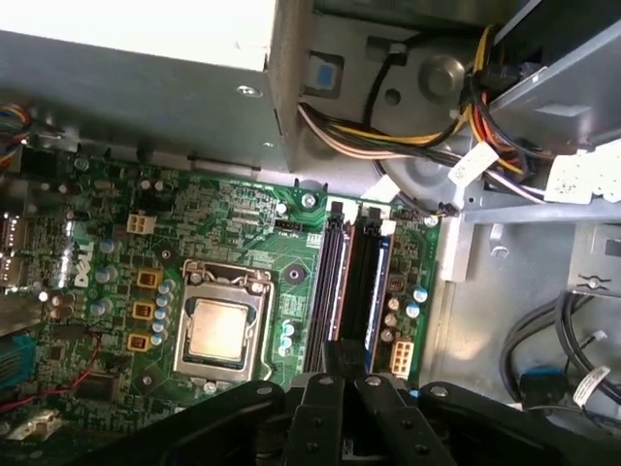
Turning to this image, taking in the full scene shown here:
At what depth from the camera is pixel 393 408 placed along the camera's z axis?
0.327 ft

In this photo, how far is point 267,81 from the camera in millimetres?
85

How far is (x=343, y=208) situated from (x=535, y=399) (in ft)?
0.510

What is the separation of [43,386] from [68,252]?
0.080m

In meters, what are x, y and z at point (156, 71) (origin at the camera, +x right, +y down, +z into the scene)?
(-0.036, -0.038, 0.088)

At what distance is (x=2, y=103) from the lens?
15.2 cm

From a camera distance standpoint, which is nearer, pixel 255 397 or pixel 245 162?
pixel 255 397

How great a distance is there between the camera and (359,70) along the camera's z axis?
0.230 metres

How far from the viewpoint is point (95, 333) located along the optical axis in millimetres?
219

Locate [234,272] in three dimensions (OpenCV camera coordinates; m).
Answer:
(-0.044, 0.020, 0.219)

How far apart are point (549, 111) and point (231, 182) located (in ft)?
0.534

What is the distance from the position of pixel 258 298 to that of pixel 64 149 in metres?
0.141

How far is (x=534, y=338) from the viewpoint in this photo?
9.54 inches

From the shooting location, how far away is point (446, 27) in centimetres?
22.2

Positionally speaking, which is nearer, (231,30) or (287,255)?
(231,30)

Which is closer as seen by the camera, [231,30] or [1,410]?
[231,30]

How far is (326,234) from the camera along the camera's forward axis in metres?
0.217

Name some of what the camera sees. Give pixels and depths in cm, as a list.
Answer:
- motherboard [244, 234]: 22.2 cm
- processor socket [221, 329]: 21.8 cm
